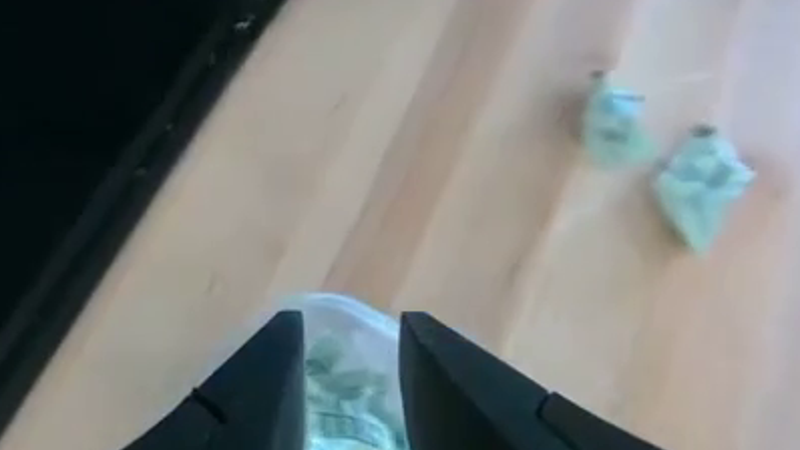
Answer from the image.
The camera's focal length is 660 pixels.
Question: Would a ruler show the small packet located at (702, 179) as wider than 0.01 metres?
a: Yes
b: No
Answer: a

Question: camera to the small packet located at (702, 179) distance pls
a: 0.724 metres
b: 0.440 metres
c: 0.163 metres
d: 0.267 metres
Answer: d

